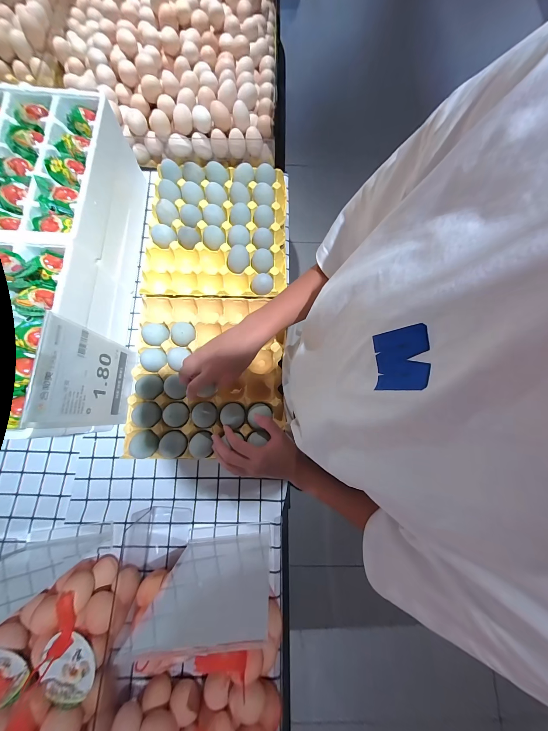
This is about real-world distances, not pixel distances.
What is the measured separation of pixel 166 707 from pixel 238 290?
2.247 ft

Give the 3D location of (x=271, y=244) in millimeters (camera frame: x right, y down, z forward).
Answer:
(-6, -240, 488)

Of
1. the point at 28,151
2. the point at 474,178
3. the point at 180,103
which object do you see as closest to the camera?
the point at 474,178

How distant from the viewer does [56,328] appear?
12.89 inches

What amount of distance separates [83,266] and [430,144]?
48.4 centimetres

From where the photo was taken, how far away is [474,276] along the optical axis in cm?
15.5

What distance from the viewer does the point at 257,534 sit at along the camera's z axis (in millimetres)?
449

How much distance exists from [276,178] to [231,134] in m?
0.188

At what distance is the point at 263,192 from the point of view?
1.620 feet

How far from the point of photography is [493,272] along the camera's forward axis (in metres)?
0.148

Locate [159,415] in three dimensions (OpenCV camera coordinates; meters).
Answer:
(-0.198, 0.086, 0.424)

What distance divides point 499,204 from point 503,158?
0.024 m

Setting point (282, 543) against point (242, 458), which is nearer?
point (242, 458)

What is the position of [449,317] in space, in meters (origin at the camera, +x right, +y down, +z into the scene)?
(0.119, -0.032, 0.166)

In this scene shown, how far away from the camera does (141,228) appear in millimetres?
591

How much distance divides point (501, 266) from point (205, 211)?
1.637 ft

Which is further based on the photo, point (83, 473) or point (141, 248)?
point (141, 248)

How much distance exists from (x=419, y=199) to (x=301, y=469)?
366mm

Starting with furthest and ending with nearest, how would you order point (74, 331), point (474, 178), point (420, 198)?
point (74, 331), point (420, 198), point (474, 178)

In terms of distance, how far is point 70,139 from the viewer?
16.59 inches

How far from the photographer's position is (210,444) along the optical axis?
40.8 centimetres

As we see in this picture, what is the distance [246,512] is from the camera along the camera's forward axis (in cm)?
46.5

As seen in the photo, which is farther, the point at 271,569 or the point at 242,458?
the point at 271,569
